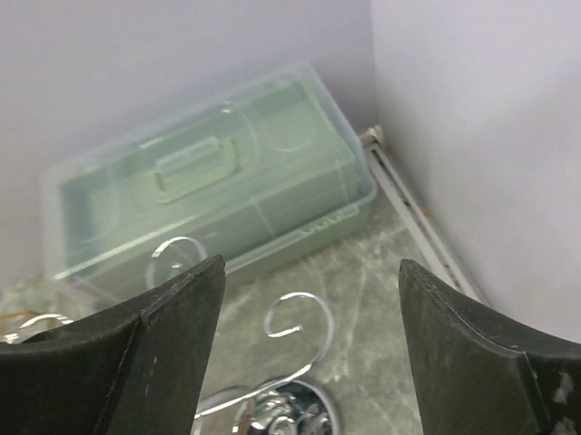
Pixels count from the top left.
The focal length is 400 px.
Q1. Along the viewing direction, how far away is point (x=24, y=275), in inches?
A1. 29.7 inches.

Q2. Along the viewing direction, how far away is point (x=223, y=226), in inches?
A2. 19.4 inches.

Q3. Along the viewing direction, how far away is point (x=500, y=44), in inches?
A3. 12.4 inches.

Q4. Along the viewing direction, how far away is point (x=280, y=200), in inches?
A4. 19.4 inches.

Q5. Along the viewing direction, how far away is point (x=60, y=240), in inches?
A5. 19.7 inches.

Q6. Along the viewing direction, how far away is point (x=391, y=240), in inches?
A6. 24.5 inches.

